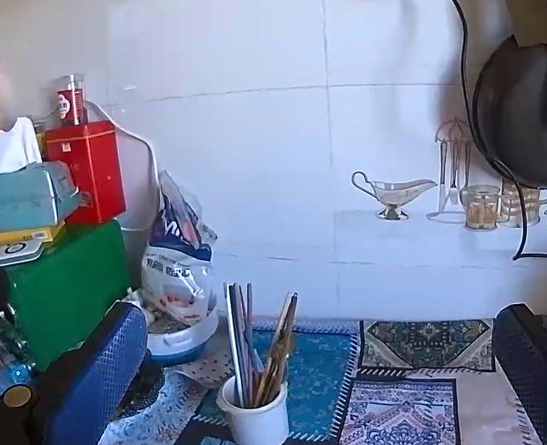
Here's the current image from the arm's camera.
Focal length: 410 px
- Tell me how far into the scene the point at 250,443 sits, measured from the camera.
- 51.3 centimeters
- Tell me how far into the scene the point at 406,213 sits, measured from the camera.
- 63.2 centimeters
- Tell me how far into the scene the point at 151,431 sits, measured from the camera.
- 56.4 centimeters
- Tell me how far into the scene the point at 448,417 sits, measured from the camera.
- 52.9 centimeters
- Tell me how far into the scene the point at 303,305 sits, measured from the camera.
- 75.2 centimeters
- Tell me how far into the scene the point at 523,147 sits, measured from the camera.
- 47.4 centimeters
